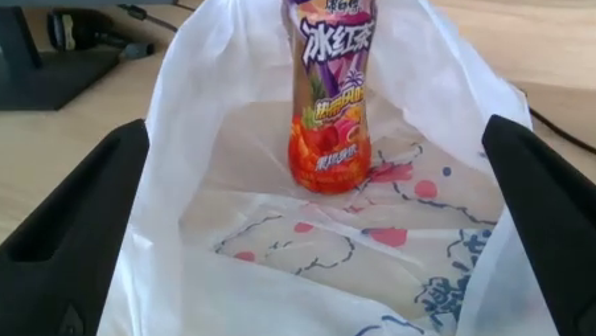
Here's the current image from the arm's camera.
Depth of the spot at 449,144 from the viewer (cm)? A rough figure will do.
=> 33 cm.
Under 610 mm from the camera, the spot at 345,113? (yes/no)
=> Yes.
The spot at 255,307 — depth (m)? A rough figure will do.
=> 0.24 m.
